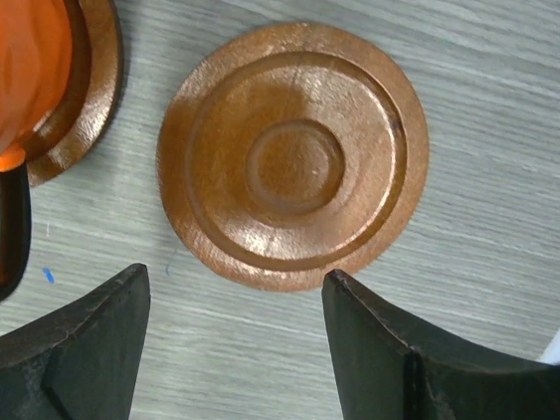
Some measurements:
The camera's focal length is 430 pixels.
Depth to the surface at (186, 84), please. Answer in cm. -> around 16.0 cm
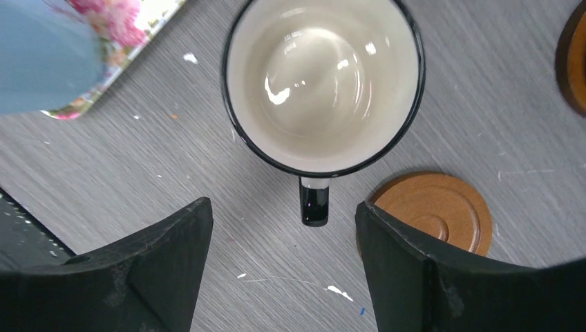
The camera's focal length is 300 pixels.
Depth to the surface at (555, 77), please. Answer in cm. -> around 22.6 cm
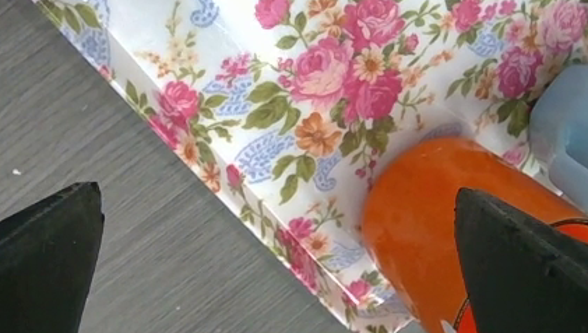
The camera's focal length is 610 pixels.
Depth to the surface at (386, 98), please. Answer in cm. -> around 28.4 cm
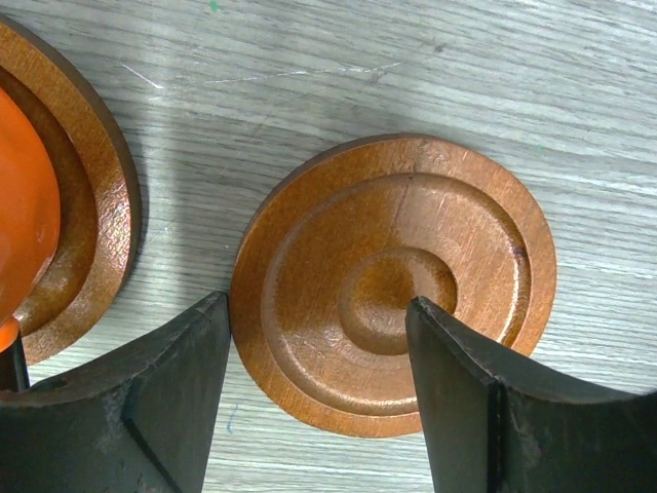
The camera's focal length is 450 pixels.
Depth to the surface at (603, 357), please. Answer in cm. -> around 17.7 cm
